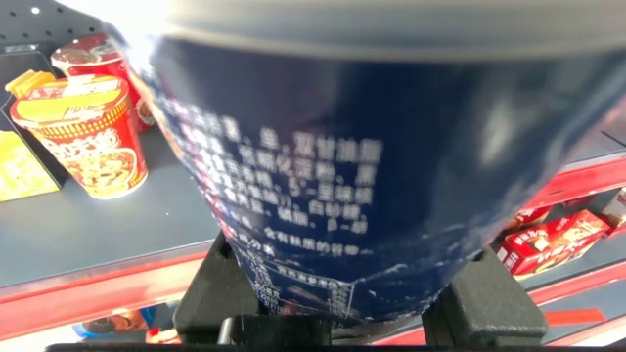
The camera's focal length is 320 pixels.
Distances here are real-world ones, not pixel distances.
The distance from point (167, 190) to point (48, 34) is 28.4 cm.
Point (37, 198) sits 33.5 cm from the camera.
Between point (167, 190) and point (48, 34), the lens is nearest to point (167, 190).
From where the picture was taken, point (599, 173) is about 40.3 cm away.
The z-distance from the camera to point (174, 198) is 33.9 cm.
Ranking point (78, 133) and point (76, 200) by depth, the farther comes out as point (76, 200).
Between point (78, 133) and point (599, 173), the distance is 58.6 cm.
